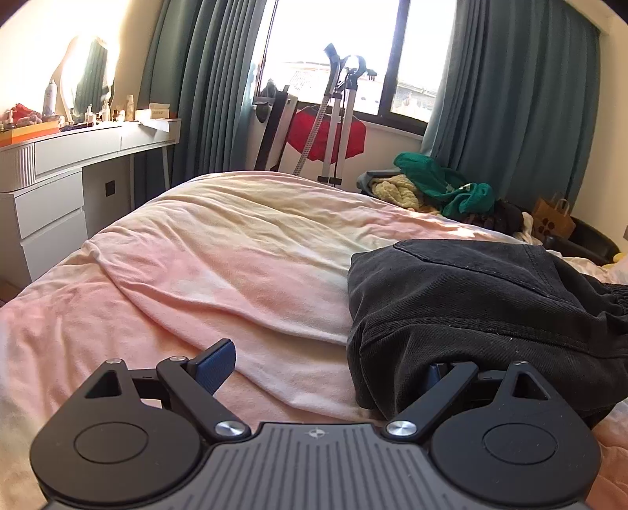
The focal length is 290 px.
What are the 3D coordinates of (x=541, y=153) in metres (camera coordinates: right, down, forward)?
(1.568, -0.833, 1.465)

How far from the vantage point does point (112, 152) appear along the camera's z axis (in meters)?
1.017

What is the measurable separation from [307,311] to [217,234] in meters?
0.185

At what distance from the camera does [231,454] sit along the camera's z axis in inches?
2.00

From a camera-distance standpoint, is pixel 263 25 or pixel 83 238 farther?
pixel 263 25

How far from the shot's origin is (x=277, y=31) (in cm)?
151.8

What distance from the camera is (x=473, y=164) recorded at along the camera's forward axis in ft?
5.201

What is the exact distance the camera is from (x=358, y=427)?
0.201ft

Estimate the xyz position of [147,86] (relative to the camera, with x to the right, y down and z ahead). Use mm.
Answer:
(-1152, -1265, 1436)

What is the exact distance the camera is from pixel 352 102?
3.532ft

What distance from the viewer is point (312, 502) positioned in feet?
0.130

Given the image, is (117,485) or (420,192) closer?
(117,485)

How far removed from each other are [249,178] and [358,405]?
0.532m

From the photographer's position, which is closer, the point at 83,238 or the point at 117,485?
the point at 117,485

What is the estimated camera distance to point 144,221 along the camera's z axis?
37.8cm

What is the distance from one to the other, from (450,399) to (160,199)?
1.847 ft

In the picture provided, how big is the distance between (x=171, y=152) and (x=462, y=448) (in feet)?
6.734

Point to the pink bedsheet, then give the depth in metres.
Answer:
(219,258), 0.325 metres

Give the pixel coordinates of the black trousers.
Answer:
(470, 302)
